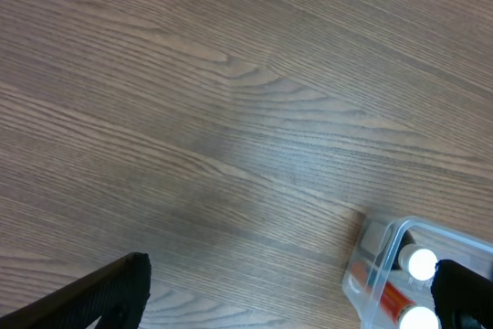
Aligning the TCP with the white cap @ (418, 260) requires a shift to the right.
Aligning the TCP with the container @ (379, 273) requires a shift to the right.
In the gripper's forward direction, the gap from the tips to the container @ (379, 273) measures 147 millimeters.
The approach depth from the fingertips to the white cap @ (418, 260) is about 137 millimeters.
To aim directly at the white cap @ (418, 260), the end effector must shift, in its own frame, down.
